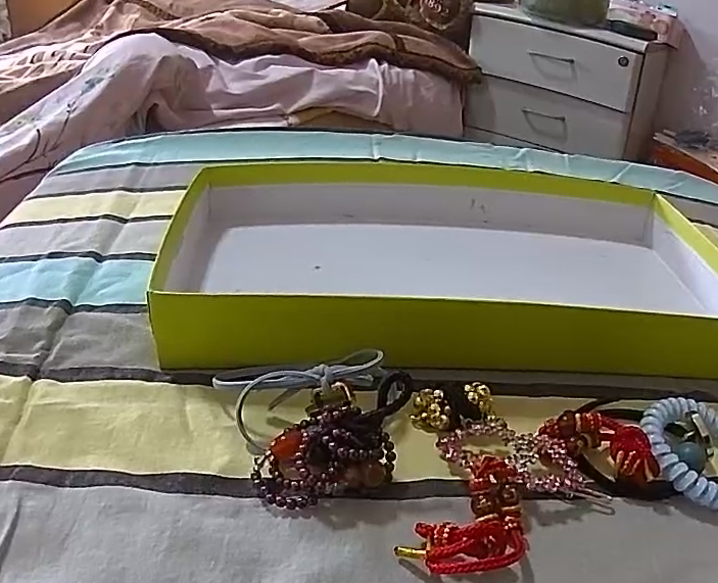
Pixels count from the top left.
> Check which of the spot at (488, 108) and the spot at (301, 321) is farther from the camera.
The spot at (488, 108)
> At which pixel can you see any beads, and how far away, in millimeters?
(322, 454), 187 millimetres
